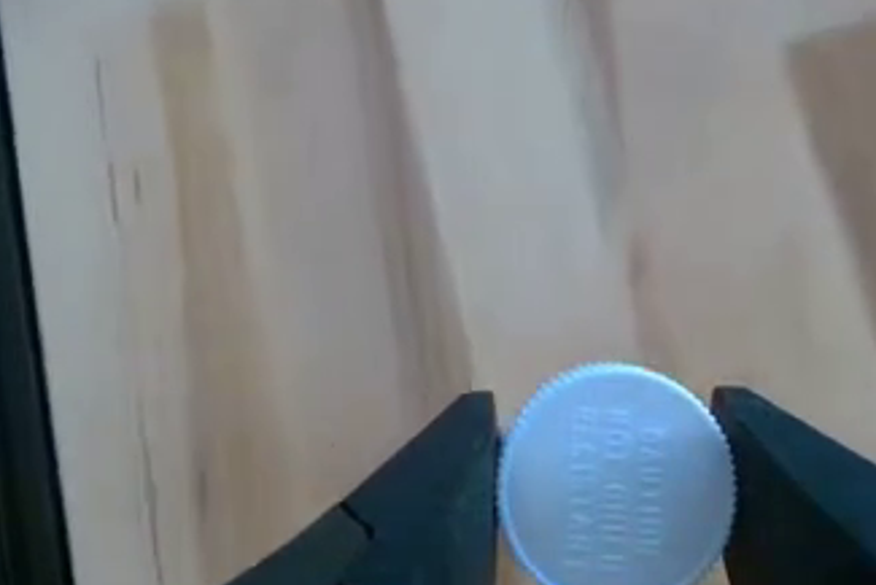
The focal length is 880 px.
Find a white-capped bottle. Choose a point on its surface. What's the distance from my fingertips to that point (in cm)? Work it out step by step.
Where the fingertips would meet: at (616, 427), depth ≈ 10.9 cm
White-capped bottle: at (615, 486), depth ≈ 8.9 cm
Ahead = object depth - fingertip depth = 8.9 - 10.9 = -2.0 cm
Right of the fingertips ≈ -0.2 cm
Down from the fingertips ≈ 0.3 cm
Total distance = sqrt(ahead^2 + right^2 + down^2) = sqrt((-2.0)^2 + (-0.2)^2 + 0.3^2) = 2.0 cm
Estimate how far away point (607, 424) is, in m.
0.09
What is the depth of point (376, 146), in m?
0.21
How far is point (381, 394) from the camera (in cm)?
19.7
